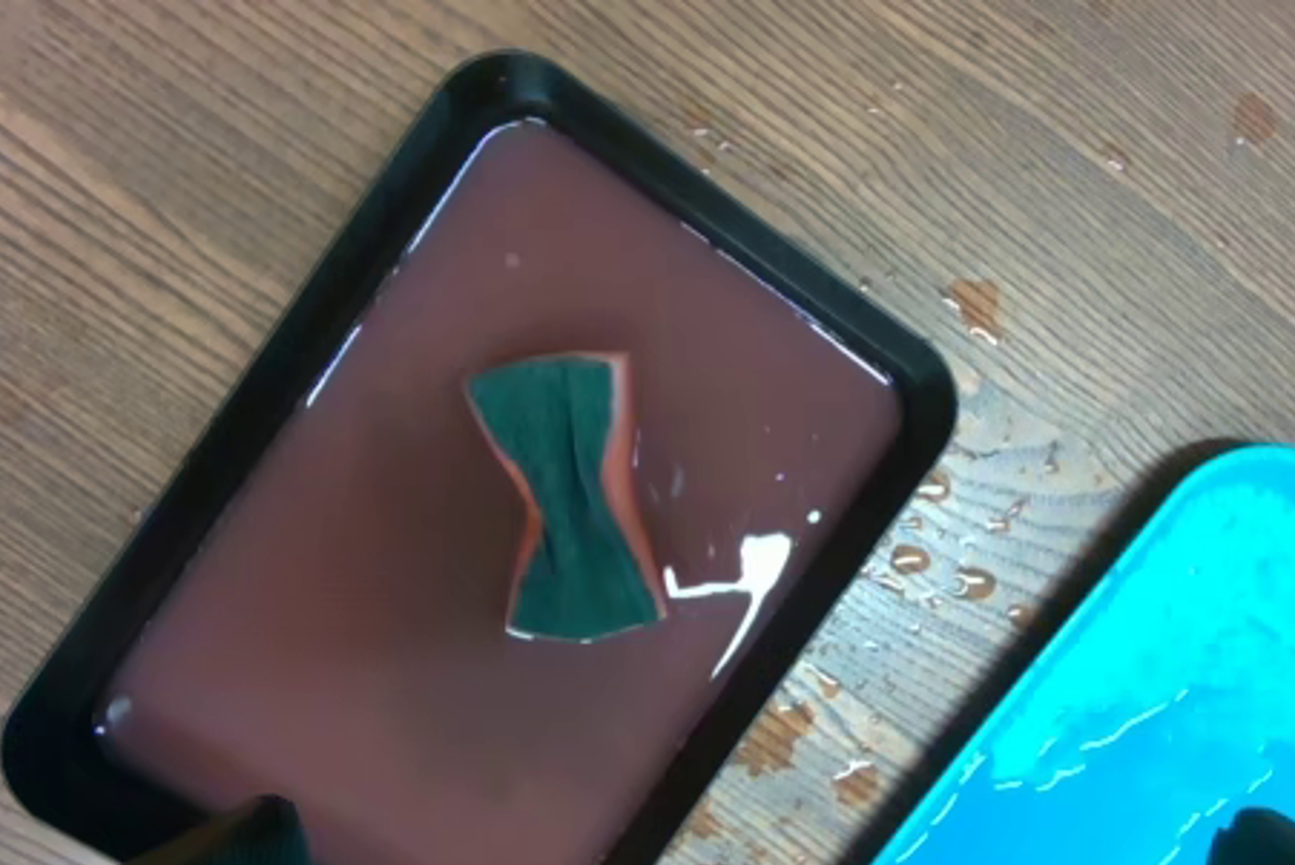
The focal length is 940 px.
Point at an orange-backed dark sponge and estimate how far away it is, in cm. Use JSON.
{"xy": [549, 400], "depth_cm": 29.1}
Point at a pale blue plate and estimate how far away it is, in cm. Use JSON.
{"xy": [1279, 671], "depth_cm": 36.6}
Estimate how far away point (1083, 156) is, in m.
0.341
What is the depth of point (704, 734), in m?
0.334
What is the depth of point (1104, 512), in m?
0.353
